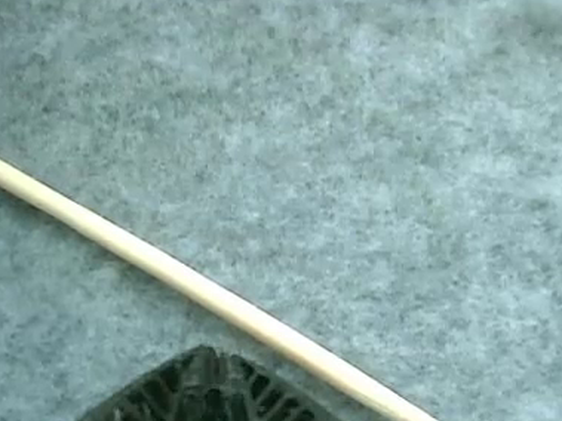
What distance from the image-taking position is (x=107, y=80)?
0.169 metres

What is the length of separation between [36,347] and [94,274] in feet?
0.068

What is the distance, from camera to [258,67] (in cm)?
16.9

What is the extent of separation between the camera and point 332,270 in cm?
15.4

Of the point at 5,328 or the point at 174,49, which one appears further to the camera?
the point at 174,49

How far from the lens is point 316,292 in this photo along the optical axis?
0.500ft

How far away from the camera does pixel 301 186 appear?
0.525 feet

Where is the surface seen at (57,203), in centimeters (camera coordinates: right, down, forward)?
(-5.2, -0.2, 15.5)

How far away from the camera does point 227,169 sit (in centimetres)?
16.1

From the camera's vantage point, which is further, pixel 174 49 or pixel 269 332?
pixel 174 49

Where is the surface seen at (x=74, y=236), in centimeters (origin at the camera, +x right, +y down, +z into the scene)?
(-4.9, 0.6, 15.7)

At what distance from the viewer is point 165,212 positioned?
158mm

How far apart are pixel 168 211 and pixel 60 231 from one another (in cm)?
2.6

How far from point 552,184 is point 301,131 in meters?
0.060

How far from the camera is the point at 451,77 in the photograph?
6.60 inches

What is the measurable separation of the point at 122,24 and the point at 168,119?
0.097ft

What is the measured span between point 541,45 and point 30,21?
130 mm

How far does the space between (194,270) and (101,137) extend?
41 mm

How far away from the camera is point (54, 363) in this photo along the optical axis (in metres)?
0.148

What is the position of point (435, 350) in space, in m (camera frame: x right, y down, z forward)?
(0.034, 0.031, 0.148)
